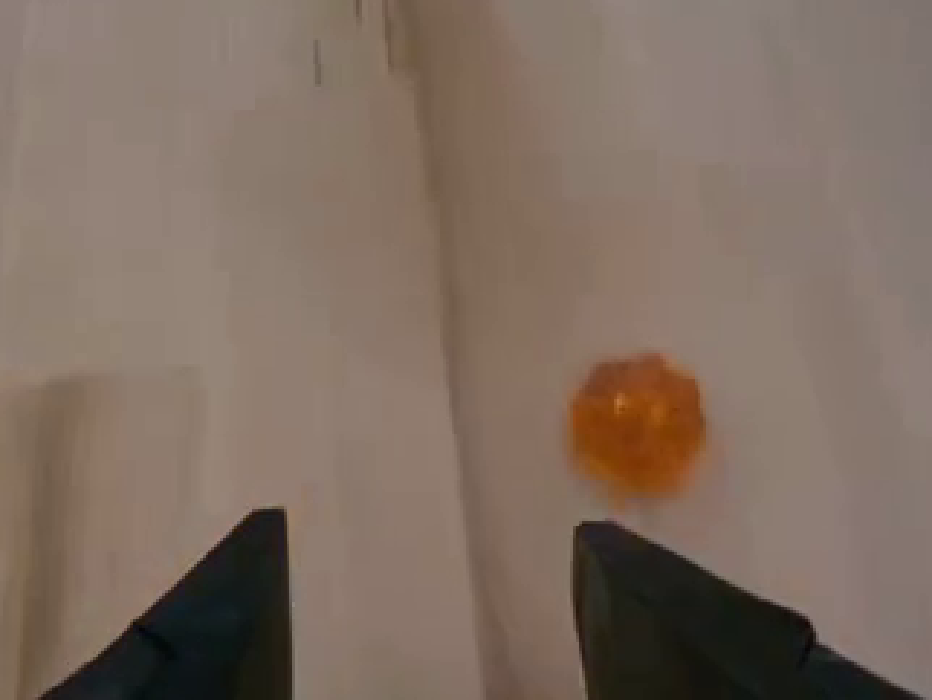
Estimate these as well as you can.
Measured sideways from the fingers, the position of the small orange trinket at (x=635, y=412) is 3.0 centimeters to the right.
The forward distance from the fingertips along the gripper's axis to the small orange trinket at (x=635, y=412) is 5.4 centimeters.
